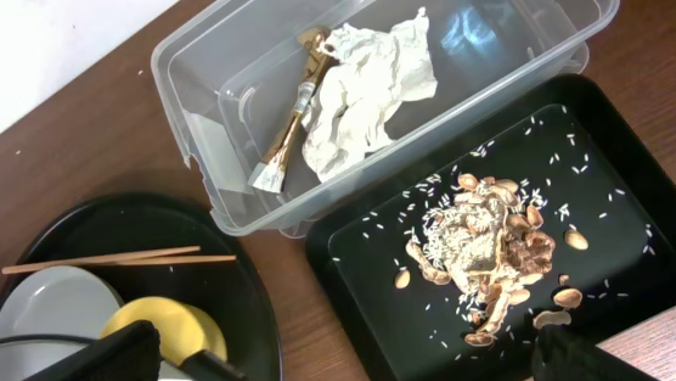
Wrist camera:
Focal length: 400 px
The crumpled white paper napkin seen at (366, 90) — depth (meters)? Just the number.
0.354
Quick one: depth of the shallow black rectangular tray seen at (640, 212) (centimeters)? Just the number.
31.4
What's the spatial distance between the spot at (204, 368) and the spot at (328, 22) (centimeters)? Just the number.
33.9
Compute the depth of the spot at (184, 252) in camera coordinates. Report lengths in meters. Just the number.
0.418
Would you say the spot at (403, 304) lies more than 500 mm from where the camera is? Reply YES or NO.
NO
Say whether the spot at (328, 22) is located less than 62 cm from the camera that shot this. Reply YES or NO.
YES
